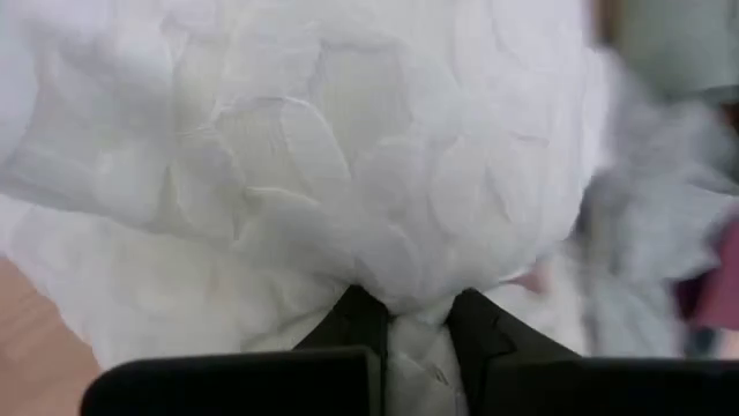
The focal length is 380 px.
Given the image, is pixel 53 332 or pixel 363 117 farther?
pixel 53 332

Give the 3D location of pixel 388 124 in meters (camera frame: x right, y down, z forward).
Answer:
(0.004, -0.021, 0.091)

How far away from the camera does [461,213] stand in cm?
9.4

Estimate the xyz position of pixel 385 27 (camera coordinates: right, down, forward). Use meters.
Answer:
(0.003, -0.045, 0.091)

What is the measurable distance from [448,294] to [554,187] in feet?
0.159

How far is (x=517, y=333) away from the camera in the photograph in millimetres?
66

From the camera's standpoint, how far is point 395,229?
3.58 inches

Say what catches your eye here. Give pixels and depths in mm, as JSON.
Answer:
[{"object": "white cloth", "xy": [417, 339], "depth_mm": 79}]

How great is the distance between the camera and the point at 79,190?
100 millimetres

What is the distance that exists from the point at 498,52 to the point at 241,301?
10.1 centimetres

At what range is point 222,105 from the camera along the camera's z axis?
0.090m

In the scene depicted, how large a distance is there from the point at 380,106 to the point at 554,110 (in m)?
0.055

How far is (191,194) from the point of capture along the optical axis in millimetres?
98

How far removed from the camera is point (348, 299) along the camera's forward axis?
81 mm

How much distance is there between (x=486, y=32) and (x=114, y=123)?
0.101m

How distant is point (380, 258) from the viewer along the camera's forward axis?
0.299 feet

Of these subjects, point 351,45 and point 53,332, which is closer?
point 351,45
